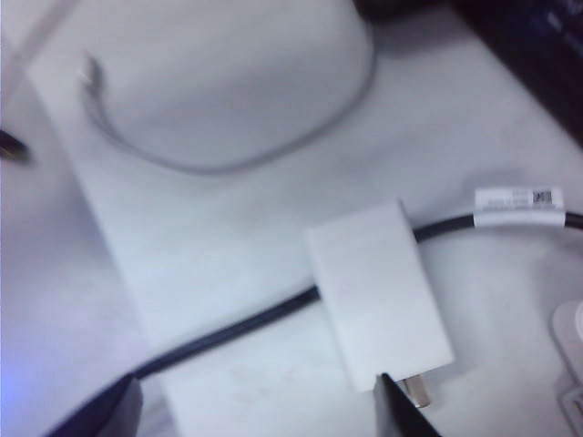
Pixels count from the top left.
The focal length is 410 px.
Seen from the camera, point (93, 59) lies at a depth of 0.264 metres.
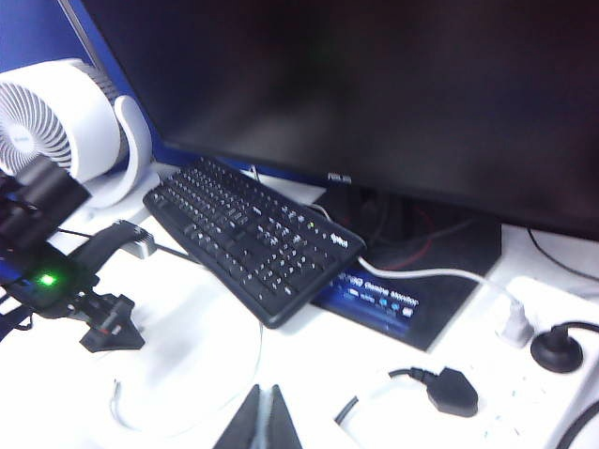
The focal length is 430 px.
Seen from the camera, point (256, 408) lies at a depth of 0.087 metres.
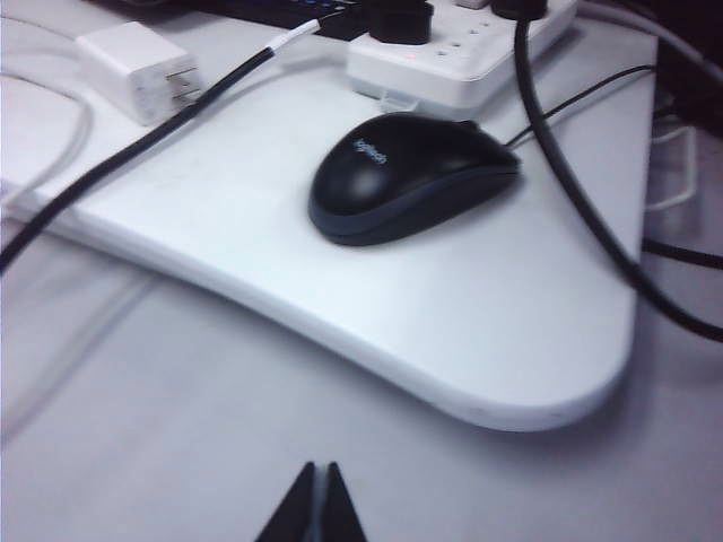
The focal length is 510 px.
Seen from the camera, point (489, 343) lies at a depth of 0.192 metres.
